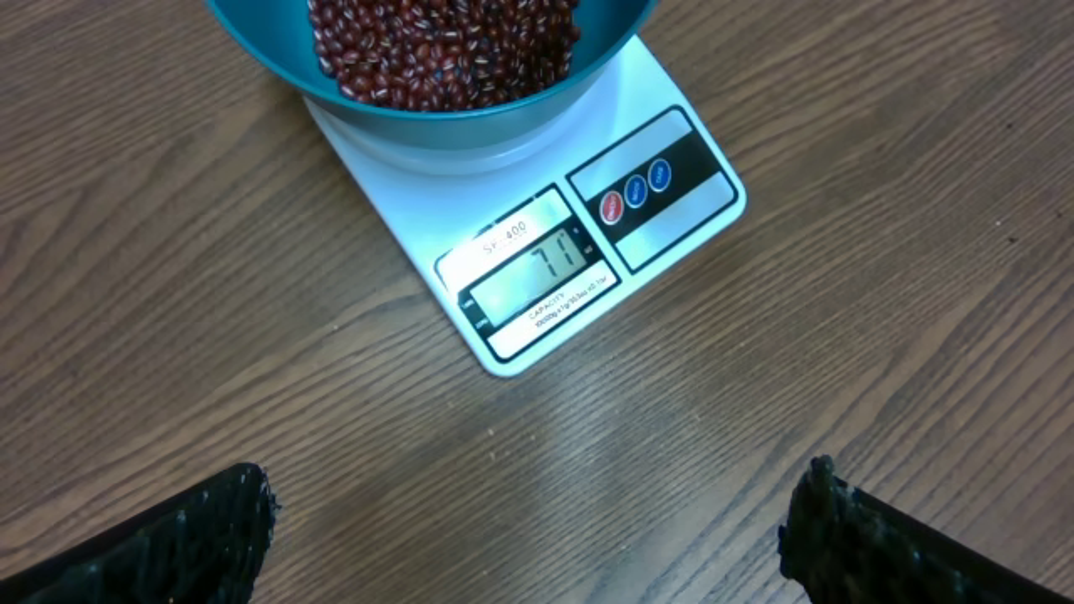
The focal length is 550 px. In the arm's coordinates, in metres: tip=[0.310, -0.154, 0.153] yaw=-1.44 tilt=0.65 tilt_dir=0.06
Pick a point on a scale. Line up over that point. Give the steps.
Scale: pixel (542, 220)
Where the gripper would land: (516, 440)
Error right in the image ≈ 0.009 m
Error up in the image ≈ 0.100 m
Image right, in the arm's axes = (cos(yaw), sin(yaw)) = (cos(-1.44), sin(-1.44)) = (0.130, -0.991)
Image up, in the arm's axes = (-sin(yaw), cos(yaw)) = (0.991, 0.130)
Move = error right × image right + error up × image up = 0.009 × (0.130, -0.991) + 0.100 × (0.991, 0.130) = (0.100, 0.004) m
New position = tip + move = (0.310, -0.154) + (0.100, 0.004) = (0.410, -0.150) m
Length of the move = √(0.100² + 0.004²) = 0.100 m
Lined up to begin with (within 0.02 m)? 0.100 ≥ 0.02, so no
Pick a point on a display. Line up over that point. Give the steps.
Display: pixel (546, 265)
Where the gripper would land: (516, 440)
Error right in the image ≈ 0.011 m
Error up in the image ≈ 0.079 m
Image right, in the arm's axes = (cos(yaw), sin(yaw)) = (cos(-1.44), sin(-1.44)) = (0.130, -0.991)
Image up, in the arm's axes = (-sin(yaw), cos(yaw)) = (0.991, 0.130)
Move = error right × image right + error up × image up = 0.011 × (0.130, -0.991) + 0.079 × (0.991, 0.130) = (0.080, -0.001) m
New position = tip + move = (0.310, -0.154) + (0.080, -0.001) = (0.390, -0.155) m
Length of the move = √(0.080² + (-0.001)²) = 0.080 m
Lined up to begin with (within 0.02 m)? 0.080 ≥ 0.02, so no
